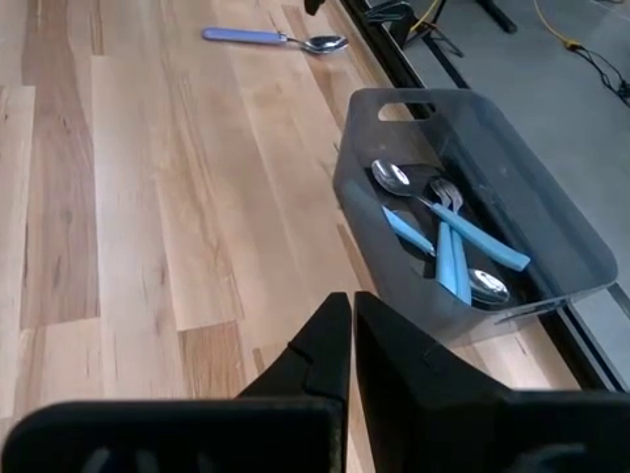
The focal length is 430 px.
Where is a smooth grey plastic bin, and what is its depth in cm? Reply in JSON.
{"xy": [466, 139], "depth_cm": 39.5}
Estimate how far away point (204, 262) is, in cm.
30.7
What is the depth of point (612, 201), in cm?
195.0
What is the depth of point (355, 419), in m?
0.268
